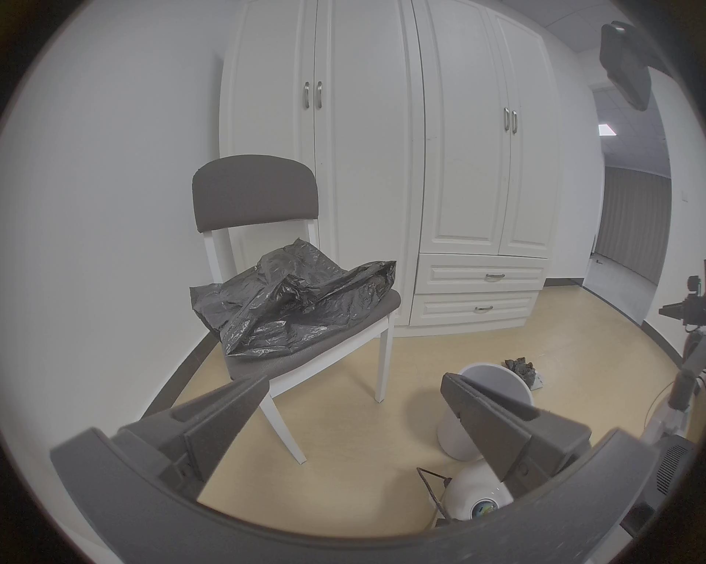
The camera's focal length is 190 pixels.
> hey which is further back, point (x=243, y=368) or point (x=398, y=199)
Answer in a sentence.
Measured from the camera, the farther of point (x=243, y=368) and point (x=398, y=199) is point (x=398, y=199).
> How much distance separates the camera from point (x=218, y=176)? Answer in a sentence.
The z-distance from the camera to point (x=218, y=176) is 39.5 centimeters.
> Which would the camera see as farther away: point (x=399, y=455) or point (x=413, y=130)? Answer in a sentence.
Of point (x=399, y=455) and point (x=413, y=130), the one sitting further away is point (x=413, y=130).
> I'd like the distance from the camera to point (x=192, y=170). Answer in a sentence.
Point (x=192, y=170) is at a depth of 58.9 centimeters.
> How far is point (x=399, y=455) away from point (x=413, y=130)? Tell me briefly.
Straight-line distance, point (x=399, y=455) to point (x=413, y=130): 106.9 centimeters.
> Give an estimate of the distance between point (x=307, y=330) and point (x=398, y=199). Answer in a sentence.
The estimated distance from point (x=398, y=199) to point (x=307, y=330) is 58.9 centimeters.
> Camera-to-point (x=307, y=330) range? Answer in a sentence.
Point (x=307, y=330) sits 27.7 centimeters from the camera.
